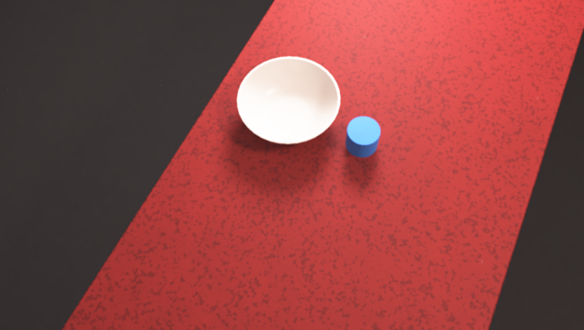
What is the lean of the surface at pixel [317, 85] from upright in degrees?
41
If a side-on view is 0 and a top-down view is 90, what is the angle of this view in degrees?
64
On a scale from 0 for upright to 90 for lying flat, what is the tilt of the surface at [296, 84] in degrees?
52
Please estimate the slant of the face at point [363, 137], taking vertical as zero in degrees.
90
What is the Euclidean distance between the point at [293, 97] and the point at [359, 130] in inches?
5
